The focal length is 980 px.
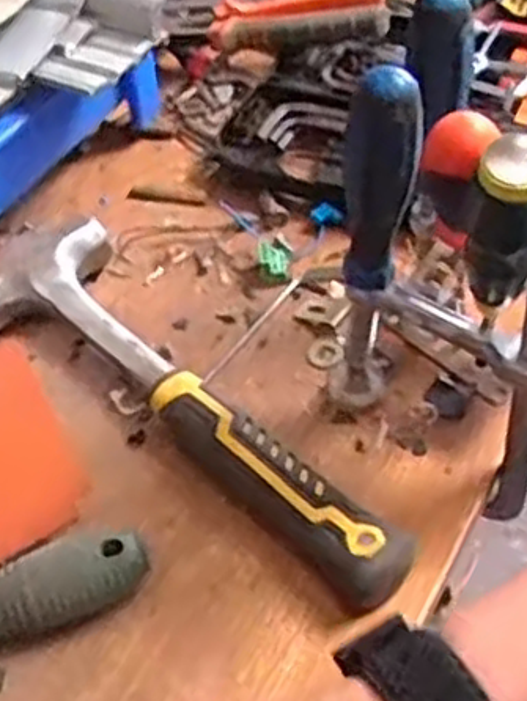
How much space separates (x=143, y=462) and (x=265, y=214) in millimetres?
193

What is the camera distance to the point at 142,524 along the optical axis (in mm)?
471

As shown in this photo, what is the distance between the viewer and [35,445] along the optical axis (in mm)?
505

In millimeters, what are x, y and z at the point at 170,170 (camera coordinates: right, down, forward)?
(-64, -124, 665)

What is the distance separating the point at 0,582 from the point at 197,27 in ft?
1.478

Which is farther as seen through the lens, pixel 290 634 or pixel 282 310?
pixel 282 310

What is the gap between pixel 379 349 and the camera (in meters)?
0.533

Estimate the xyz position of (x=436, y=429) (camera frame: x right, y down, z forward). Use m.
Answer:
(0.087, 0.039, 0.497)

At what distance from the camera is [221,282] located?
587mm

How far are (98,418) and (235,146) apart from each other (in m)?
0.229

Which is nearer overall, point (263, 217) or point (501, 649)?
point (501, 649)

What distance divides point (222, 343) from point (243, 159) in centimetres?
15.4

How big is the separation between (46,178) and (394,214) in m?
0.322

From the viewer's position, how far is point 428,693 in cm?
24.0

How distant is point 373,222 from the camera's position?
1.430 ft

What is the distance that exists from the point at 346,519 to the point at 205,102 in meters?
0.380

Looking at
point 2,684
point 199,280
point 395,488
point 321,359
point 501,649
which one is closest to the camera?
point 501,649

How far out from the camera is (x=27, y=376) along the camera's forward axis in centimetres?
53.9

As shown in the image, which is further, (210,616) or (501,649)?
(210,616)

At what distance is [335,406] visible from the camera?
0.518m

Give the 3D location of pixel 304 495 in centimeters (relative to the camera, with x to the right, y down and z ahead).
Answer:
(1.9, 6.5, 45.3)

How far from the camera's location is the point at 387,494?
474 mm

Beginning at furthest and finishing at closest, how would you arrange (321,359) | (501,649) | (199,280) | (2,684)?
(199,280)
(321,359)
(2,684)
(501,649)
